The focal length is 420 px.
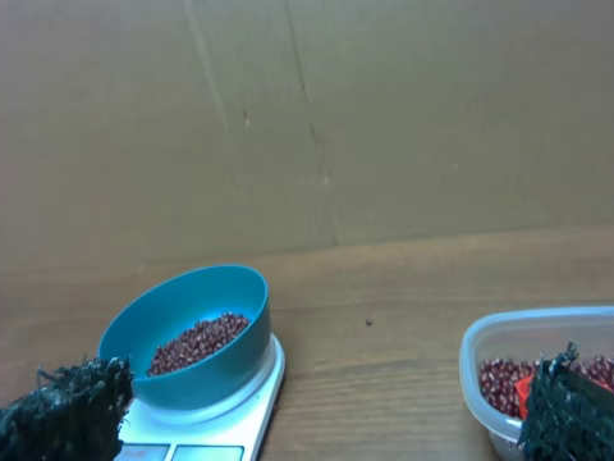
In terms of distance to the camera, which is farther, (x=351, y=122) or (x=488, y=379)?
(x=351, y=122)

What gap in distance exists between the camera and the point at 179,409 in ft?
1.230

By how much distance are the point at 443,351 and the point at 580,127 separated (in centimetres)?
34.3

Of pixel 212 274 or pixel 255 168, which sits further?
pixel 255 168

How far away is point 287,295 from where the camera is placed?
1.926 ft

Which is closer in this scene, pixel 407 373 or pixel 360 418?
pixel 360 418

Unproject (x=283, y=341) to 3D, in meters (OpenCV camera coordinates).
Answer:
(-0.027, 0.133, 0.501)

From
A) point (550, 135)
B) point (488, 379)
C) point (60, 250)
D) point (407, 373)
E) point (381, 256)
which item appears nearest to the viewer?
point (488, 379)

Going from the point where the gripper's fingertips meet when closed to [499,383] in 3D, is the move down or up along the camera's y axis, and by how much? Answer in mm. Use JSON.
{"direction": "down", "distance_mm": 91}

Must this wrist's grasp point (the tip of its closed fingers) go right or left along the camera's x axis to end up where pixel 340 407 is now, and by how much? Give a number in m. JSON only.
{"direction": "right", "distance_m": 0.027}

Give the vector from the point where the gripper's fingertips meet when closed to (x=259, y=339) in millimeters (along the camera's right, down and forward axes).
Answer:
(-49, 67, 295)

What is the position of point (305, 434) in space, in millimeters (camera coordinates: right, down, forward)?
(-1, 185, 377)

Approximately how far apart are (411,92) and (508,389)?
38.3cm

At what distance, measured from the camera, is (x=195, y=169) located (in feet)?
2.243

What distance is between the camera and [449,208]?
60.3 centimetres

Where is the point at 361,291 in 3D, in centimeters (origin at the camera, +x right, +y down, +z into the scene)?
(7.3, 8.1, 55.0)

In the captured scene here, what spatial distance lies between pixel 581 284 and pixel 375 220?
0.953 feet

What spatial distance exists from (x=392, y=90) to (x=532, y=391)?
0.512 m

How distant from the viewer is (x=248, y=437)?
36.4cm

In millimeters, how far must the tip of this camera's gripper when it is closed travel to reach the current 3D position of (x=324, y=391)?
346

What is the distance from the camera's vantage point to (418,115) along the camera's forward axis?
21.86 inches

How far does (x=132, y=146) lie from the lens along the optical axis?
69.3cm

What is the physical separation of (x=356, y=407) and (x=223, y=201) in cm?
41.9

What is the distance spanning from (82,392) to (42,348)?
2.135ft

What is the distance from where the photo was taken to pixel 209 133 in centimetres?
64.8

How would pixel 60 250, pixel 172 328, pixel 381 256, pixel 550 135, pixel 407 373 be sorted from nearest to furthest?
pixel 407 373 → pixel 172 328 → pixel 550 135 → pixel 381 256 → pixel 60 250

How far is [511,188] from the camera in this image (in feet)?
1.858
